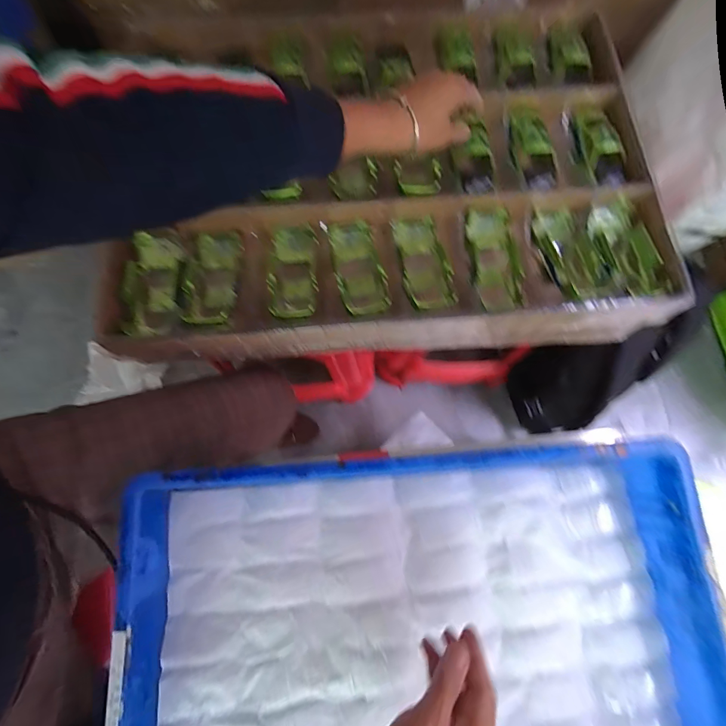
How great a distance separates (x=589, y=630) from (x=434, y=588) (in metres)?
0.164

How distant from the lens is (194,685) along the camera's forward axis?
0.330m

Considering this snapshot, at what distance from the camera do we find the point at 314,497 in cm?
37.7

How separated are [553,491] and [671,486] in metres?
0.107

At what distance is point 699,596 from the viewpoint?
0.322 m

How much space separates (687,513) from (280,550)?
1.332ft

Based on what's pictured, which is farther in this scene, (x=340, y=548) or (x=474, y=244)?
(x=474, y=244)

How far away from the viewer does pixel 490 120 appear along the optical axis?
477 millimetres

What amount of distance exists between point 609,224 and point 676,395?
945mm

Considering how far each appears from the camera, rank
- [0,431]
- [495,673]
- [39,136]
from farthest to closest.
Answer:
[0,431]
[495,673]
[39,136]

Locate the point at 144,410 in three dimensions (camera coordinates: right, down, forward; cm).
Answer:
(-26.4, 5.8, 42.0)

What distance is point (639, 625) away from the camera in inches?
13.94

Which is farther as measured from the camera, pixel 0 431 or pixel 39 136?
pixel 0 431

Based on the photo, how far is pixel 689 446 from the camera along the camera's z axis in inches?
40.51

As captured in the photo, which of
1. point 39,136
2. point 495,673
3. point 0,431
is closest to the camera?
point 39,136

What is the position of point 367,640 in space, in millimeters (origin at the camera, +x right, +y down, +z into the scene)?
(4, 277, 342)

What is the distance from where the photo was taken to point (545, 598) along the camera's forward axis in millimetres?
357

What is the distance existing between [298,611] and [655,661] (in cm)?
36.4

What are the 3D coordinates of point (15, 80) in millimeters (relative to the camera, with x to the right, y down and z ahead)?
(-154, -125, 156)

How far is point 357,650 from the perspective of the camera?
0.339 m

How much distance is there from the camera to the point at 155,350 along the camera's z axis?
40.4 cm

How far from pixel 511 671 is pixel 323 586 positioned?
20.3 cm
